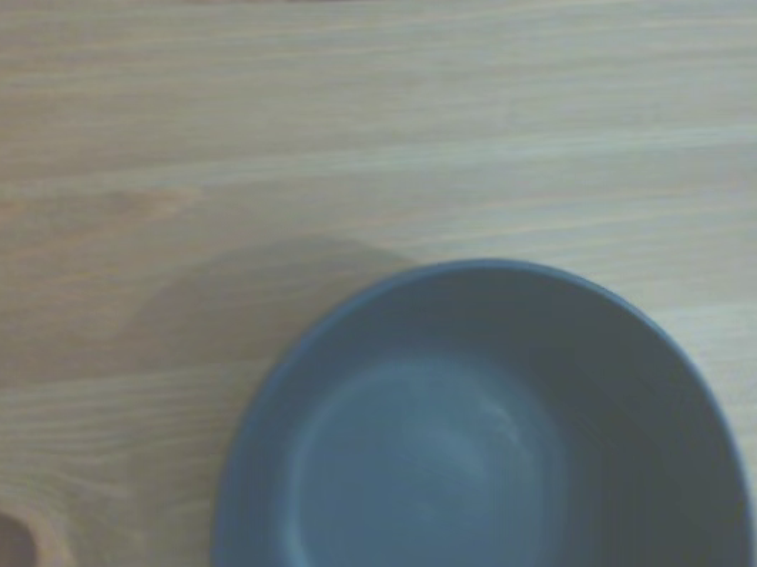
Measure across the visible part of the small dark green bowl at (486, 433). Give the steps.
Actual size ≈ 11.1 cm
Opposite edges: (240, 425), (727, 425)
Size in pixels = 727 − 240 = 487 px
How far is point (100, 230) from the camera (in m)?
0.22
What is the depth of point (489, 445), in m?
0.24
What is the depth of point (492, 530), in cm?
23.6
